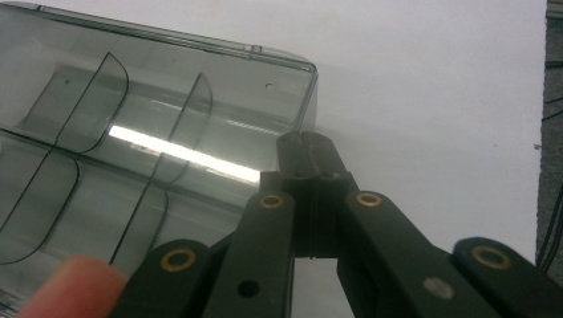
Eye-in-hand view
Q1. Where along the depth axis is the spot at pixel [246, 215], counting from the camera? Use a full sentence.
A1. In this image, the depth of the spot at pixel [246, 215] is roughly 7.0 centimeters.

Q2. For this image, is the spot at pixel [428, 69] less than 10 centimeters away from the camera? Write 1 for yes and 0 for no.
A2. 0

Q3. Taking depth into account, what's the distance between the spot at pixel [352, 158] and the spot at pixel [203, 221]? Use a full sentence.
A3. The segment joining the spot at pixel [352, 158] and the spot at pixel [203, 221] has a length of 8.2 centimeters.

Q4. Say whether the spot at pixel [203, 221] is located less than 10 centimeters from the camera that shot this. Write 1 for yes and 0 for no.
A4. 0

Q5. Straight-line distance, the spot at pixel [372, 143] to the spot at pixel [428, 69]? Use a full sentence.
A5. Taking depth into account, the spot at pixel [372, 143] and the spot at pixel [428, 69] are 5.6 centimeters apart.

